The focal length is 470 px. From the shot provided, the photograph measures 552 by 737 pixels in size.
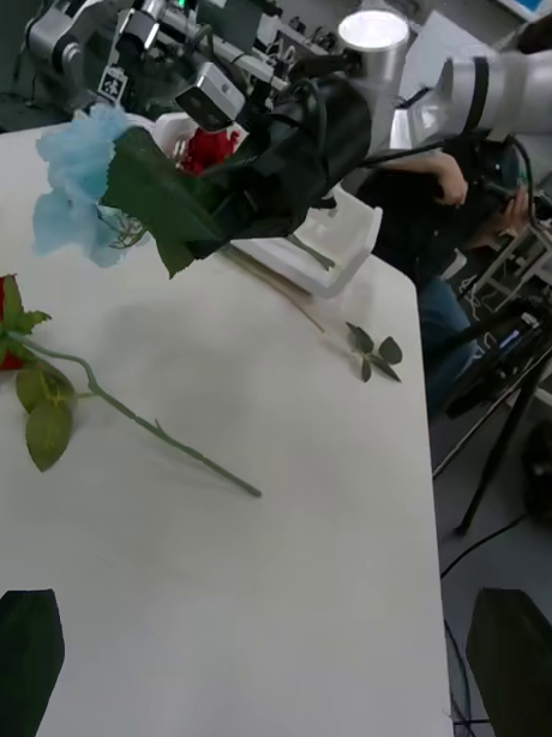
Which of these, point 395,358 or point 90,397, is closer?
point 90,397

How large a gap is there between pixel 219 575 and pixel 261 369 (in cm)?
26.0

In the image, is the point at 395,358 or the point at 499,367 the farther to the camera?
the point at 499,367

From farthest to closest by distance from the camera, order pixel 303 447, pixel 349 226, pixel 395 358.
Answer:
1. pixel 349 226
2. pixel 395 358
3. pixel 303 447

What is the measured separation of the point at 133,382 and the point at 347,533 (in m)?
0.245

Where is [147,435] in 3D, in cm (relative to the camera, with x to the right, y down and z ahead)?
(-11.2, 5.8, 40.8)

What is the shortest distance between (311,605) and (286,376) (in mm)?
270

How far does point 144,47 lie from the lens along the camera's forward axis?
5.649ft

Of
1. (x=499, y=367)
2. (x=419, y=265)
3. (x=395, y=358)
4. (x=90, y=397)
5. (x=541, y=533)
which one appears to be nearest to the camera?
(x=90, y=397)

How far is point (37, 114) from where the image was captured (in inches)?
85.16

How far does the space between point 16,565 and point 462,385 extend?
1.191 m

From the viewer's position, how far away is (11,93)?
8.329ft

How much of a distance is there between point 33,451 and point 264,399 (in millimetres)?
247

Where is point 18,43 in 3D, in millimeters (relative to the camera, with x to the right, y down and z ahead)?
(-1770, -2237, 3180)

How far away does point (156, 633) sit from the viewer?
298mm

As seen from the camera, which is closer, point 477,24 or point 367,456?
point 367,456

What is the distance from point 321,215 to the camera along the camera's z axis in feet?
3.038

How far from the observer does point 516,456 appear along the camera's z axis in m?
2.378

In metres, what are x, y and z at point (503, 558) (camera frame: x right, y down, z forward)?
(0.851, 0.714, 1.759)

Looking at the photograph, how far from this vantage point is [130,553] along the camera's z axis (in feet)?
1.070

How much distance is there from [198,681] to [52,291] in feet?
1.257

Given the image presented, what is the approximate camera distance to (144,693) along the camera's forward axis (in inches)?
10.70

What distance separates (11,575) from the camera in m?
0.282
